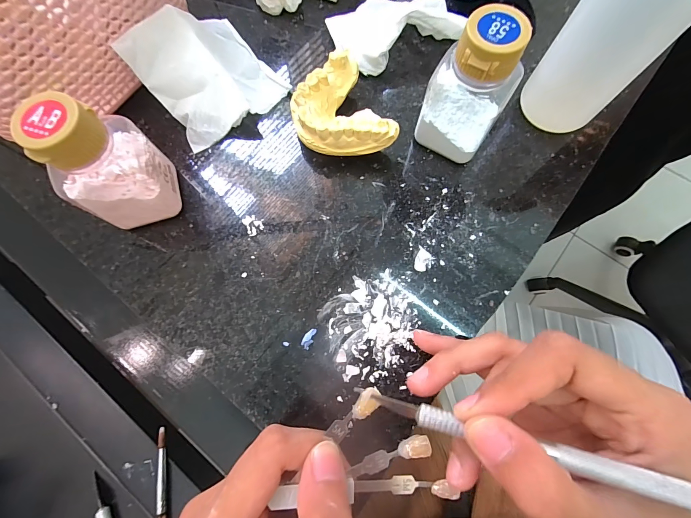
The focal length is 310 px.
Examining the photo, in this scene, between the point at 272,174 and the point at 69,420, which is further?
the point at 69,420

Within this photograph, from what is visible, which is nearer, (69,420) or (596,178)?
(69,420)

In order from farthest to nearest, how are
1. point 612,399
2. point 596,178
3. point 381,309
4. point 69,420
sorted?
1. point 596,178
2. point 69,420
3. point 381,309
4. point 612,399

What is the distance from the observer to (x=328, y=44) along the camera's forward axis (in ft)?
0.76

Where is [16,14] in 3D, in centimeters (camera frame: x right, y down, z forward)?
(-15.6, -11.5, 14.6)

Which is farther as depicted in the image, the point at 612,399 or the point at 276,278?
the point at 276,278

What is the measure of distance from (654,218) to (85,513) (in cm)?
161.9

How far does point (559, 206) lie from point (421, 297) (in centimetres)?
10.5

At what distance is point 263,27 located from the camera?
0.24 m

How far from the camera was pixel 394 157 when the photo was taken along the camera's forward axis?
20.3 centimetres

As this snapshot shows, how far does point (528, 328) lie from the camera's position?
52.9 cm

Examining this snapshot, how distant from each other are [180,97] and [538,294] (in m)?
1.05

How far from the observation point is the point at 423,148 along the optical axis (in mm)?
204

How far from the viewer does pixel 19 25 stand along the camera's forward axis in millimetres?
149

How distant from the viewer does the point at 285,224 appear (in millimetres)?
192

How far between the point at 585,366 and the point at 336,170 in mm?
162

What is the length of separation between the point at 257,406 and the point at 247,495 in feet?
0.18

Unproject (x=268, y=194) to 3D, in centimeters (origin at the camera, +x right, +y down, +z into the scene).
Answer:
(-5.0, -4.1, 19.8)

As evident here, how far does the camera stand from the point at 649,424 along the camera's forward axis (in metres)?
0.10

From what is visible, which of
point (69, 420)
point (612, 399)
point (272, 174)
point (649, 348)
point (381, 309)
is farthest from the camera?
point (649, 348)

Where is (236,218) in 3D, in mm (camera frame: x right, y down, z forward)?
(-68, -25, 193)

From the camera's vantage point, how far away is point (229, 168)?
0.673 ft

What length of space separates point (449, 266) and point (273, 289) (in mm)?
104
